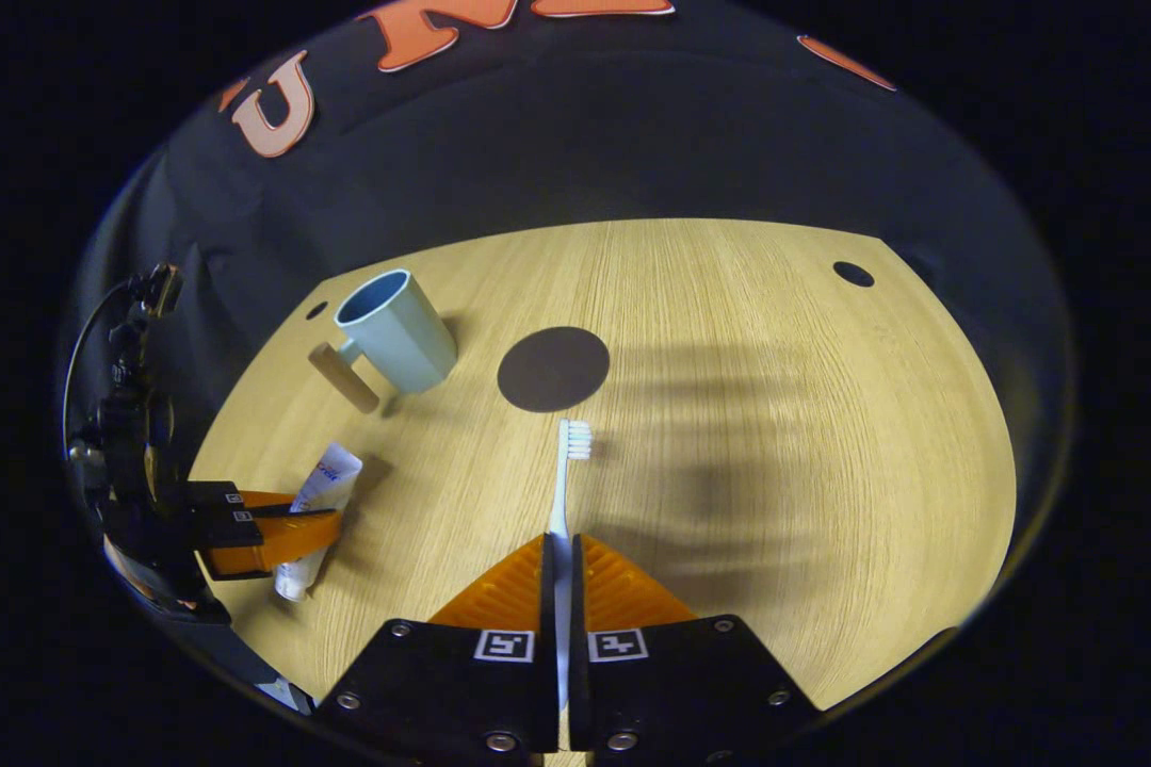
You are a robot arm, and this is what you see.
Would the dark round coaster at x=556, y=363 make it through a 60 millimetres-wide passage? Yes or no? no
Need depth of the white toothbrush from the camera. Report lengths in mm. 178 millimetres
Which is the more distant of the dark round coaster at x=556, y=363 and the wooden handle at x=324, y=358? the dark round coaster
